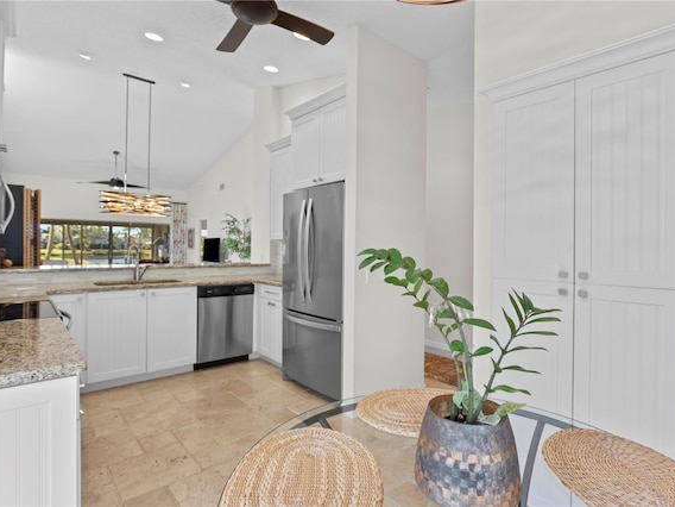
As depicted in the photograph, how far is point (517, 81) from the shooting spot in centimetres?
214

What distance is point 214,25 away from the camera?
3.50 metres

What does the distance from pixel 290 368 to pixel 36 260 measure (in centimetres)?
806

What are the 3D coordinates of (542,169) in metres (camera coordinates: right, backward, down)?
(1.14, -2.05, -0.46)

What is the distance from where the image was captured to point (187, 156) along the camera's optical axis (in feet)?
27.5

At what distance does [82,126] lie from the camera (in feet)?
22.6

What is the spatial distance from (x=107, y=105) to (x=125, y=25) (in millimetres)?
2987

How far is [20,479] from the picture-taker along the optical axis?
43.7 inches

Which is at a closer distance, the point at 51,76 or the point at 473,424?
the point at 473,424

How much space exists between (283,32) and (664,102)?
3031 millimetres

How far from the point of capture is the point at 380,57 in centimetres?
321

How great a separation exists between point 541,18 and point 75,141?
8158mm

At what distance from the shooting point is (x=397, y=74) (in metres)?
3.34

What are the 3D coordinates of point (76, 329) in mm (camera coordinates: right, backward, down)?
(-2203, -3229, 638)

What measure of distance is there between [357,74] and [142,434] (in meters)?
3.08

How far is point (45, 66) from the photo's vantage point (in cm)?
496

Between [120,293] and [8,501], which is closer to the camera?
[8,501]

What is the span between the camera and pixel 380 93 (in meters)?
3.18

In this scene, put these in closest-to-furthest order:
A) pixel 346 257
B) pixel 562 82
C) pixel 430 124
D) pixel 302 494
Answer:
1. pixel 302 494
2. pixel 562 82
3. pixel 346 257
4. pixel 430 124

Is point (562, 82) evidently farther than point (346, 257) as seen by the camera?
No

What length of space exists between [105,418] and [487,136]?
3349 mm

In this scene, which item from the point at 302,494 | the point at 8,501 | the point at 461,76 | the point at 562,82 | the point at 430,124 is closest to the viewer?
the point at 302,494

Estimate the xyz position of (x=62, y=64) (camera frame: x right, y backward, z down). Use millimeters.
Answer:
(-3537, -4919, -2425)
